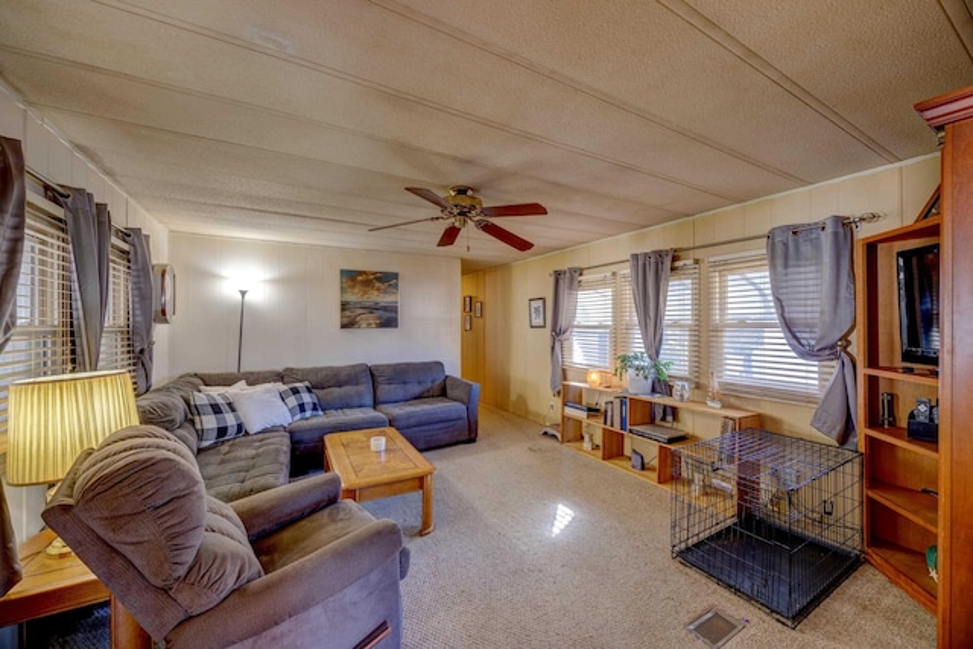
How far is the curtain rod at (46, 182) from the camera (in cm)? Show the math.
Edges: (25, 171), (68, 195)
True size ≈ 23.4 cm
Size in pixels = sqrt((68 - 25)^2 + (195 - 171)^2) = 49 px
Focal length ≈ 380 px
Depth = focal length * true size / size in pixels = 380 * 23.4 / 49 = 181.5 cm
